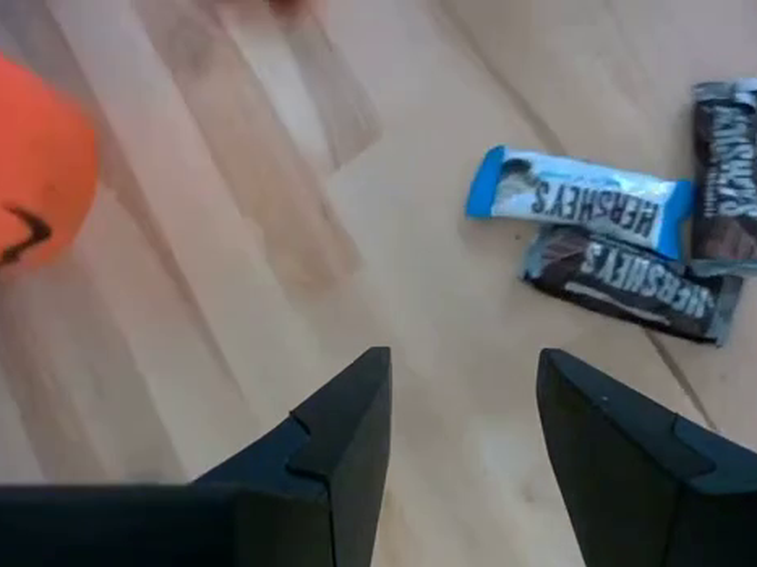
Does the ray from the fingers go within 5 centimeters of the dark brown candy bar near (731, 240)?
nope
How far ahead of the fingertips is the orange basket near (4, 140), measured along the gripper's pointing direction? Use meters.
0.146 meters
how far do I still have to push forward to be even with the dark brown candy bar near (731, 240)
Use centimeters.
10.0 centimeters
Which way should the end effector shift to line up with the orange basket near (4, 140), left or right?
left
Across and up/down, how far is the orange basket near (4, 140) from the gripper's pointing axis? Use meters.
0.201 meters left and 0.036 meters up
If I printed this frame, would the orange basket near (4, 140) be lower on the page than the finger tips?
nope
